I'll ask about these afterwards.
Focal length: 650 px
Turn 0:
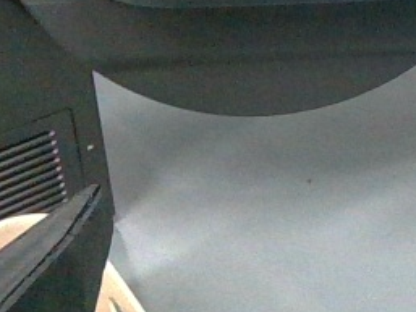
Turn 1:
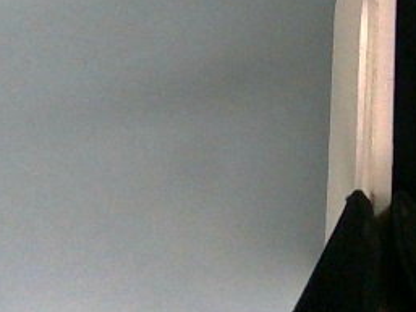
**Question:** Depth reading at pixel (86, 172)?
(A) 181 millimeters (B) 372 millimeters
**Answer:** B

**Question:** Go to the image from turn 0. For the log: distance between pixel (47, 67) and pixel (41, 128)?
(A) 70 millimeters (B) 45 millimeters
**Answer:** A

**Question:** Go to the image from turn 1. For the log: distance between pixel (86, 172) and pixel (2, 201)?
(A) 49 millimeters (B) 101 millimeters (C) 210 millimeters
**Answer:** A

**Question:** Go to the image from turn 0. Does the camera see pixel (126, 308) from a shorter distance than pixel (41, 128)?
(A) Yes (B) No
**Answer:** A

